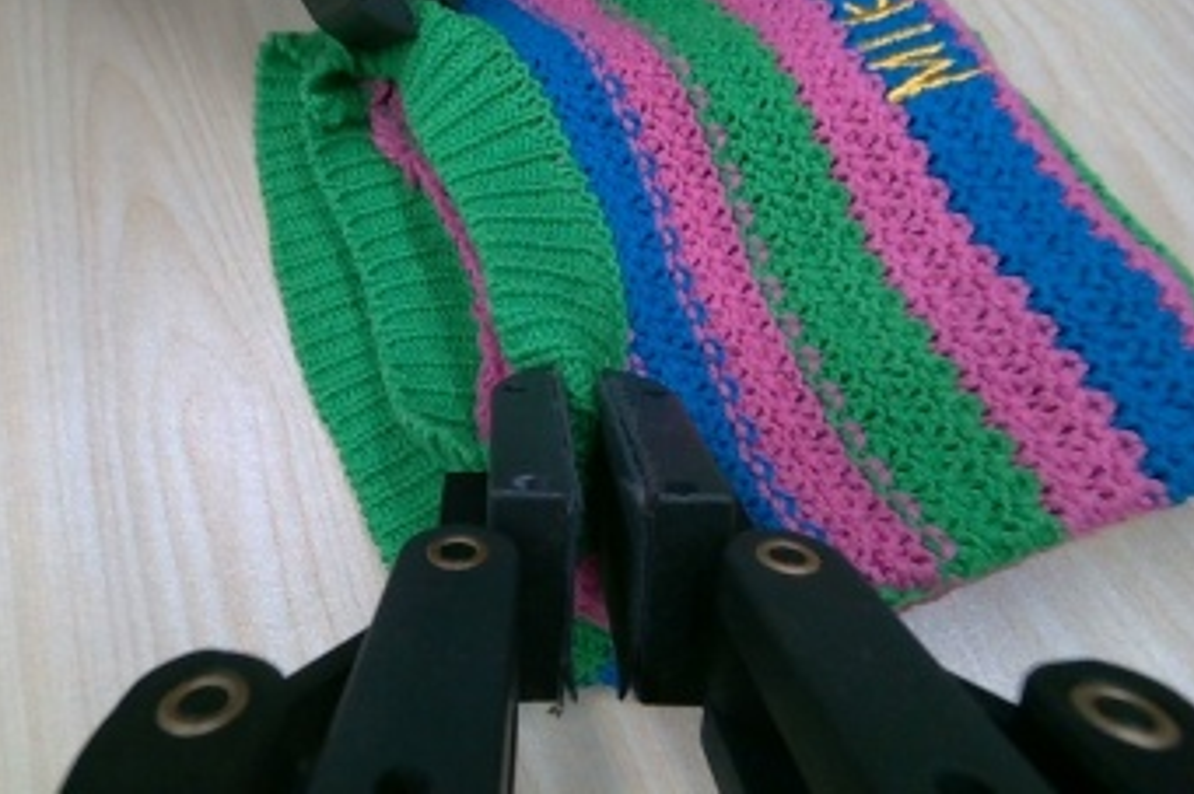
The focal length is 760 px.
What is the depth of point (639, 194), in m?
0.11
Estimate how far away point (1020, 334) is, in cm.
9.1
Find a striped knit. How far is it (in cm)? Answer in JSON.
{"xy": [695, 169], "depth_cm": 11.0}
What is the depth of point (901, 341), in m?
0.10
